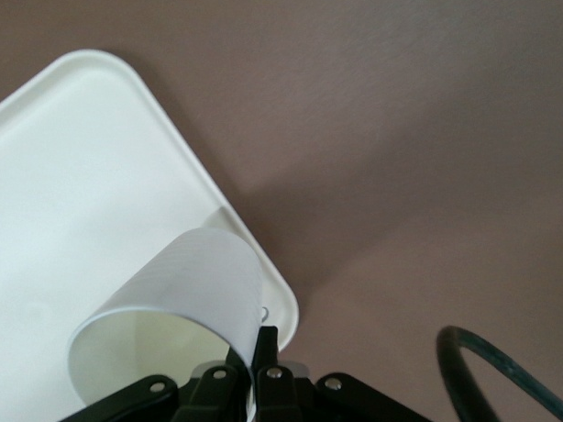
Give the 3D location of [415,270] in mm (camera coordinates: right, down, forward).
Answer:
(90, 40, 238)

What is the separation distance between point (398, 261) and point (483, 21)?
0.510 ft

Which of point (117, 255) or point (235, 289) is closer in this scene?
point (235, 289)

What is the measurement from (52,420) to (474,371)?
0.306 metres

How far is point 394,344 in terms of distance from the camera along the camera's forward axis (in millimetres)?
247

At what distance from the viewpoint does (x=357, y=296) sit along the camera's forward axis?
24.0 cm

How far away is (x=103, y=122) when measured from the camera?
0.211 meters

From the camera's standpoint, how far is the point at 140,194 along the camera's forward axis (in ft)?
0.719

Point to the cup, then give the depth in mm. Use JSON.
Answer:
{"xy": [171, 306], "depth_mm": 114}

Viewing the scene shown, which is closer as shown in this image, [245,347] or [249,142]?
[245,347]

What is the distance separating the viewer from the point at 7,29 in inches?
8.12

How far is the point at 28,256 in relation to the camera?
8.86 inches

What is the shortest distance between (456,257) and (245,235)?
0.465ft

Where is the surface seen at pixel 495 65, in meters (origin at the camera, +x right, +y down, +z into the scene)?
(0.131, -0.089, 0.217)

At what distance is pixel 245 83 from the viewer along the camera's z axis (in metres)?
0.215

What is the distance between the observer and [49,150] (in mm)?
214

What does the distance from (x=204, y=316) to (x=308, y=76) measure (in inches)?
6.23

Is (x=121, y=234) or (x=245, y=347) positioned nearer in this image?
(x=245, y=347)
